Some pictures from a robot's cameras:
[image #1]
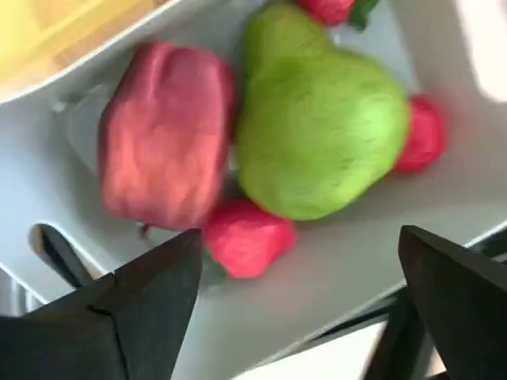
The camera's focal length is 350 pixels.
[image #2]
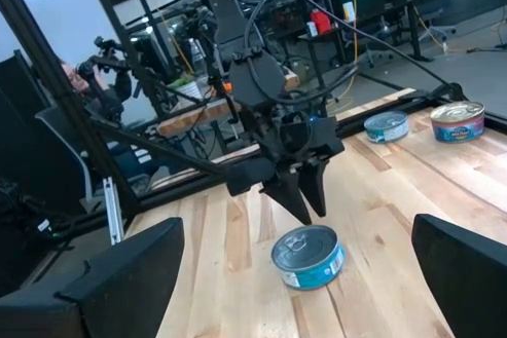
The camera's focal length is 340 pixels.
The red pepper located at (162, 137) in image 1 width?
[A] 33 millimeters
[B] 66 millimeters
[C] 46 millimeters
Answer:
C
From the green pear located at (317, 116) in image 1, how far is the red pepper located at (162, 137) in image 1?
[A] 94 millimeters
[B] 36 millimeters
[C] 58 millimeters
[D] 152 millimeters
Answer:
C
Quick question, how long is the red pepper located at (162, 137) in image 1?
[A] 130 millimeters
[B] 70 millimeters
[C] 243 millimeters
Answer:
B
